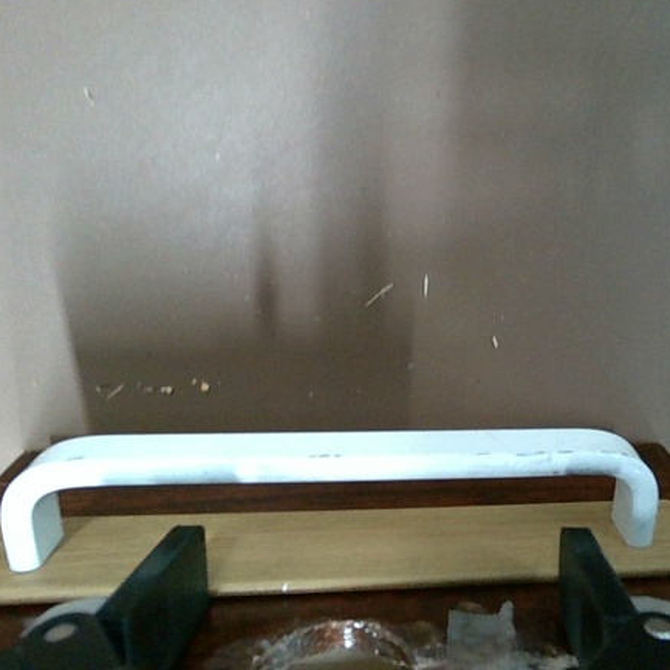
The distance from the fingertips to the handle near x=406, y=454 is 1.0 inches.
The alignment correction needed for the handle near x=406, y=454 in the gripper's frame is 0.2 inches to the right and 0.9 inches up.
